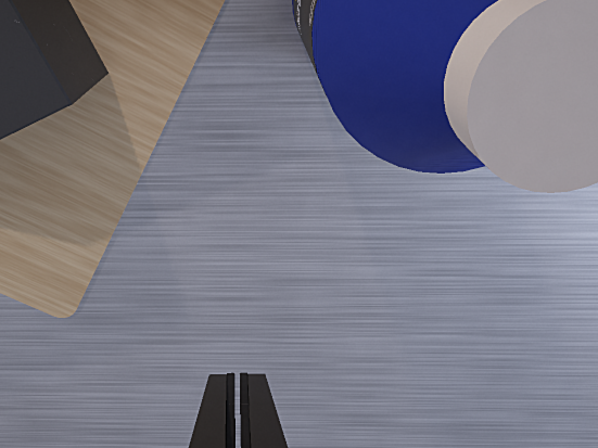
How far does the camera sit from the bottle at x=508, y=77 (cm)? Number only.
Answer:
9.4
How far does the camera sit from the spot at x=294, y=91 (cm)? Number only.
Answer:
28.3
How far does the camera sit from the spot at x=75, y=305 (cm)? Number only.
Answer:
32.0
